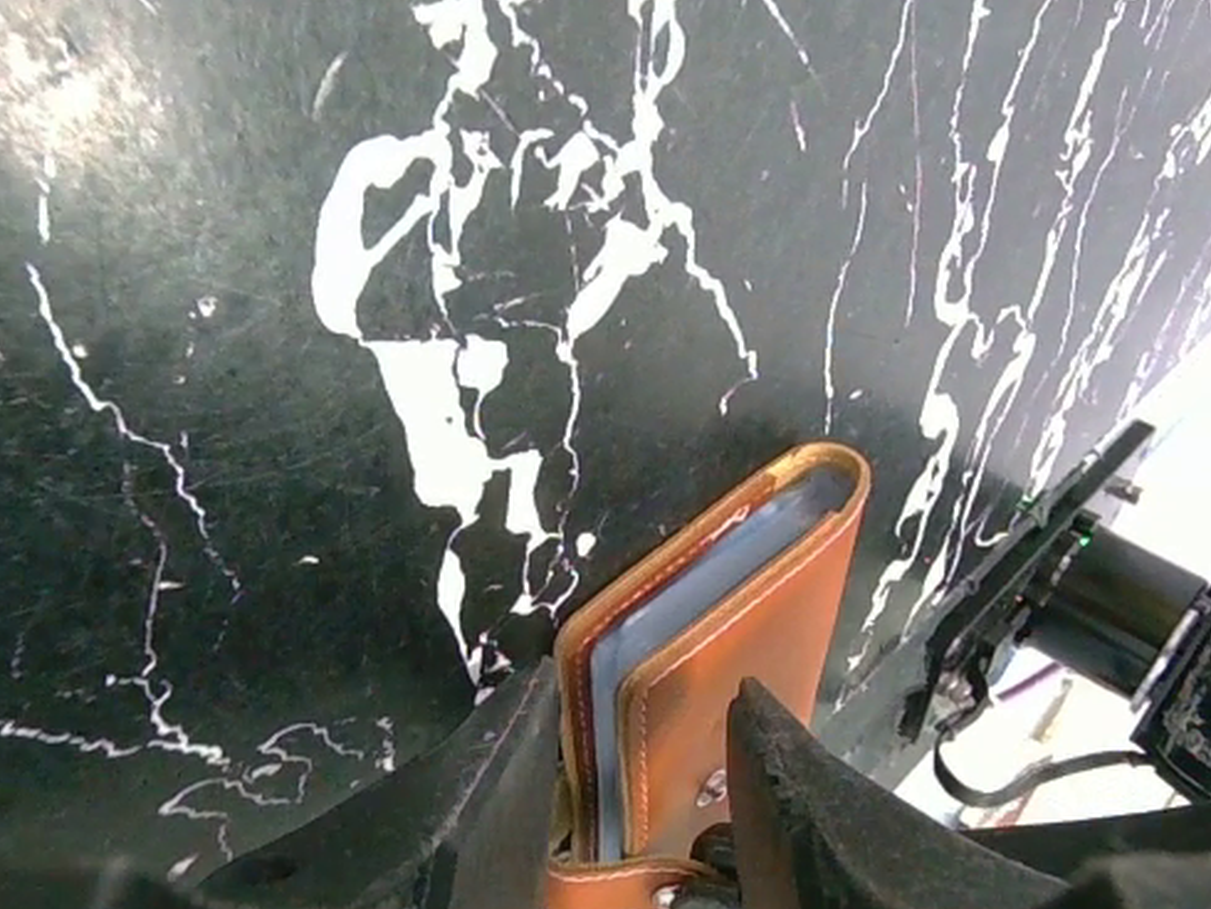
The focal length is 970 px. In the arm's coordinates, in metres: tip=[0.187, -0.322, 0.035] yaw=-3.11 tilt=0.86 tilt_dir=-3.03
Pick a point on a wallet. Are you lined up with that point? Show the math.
Wallet: pixel (735, 599)
Going straight down, the gripper lands at: (550, 623)
Error right in the picture ≈ 0.028 m
Error up in the picture ≈ -0.006 m, ignoring height (the point only appears above the landing spot because of the viewpoint)
Picture right, in the arm's axes = (cos(yaw), sin(yaw)) = (cos(-3.11), sin(-3.11)) = (-1.000, -0.032)
Picture up, in the arm's axes = (-sin(yaw), cos(yaw)) = (0.032, -1.000)
Move = error right × picture right + error up × picture up = 0.028 × (-1.000, -0.032) + (-0.006) × (0.032, -1.000) = (-0.028, 0.005) m
Goal = tip + move = (0.187, -0.322) + (-0.028, 0.005) = (0.159, -0.317) m
Distance to move = √((-0.028)² + 0.005²) = 0.028 m
Lined up (within 0.02 m)? 0.028 ≥ 0.02, so no
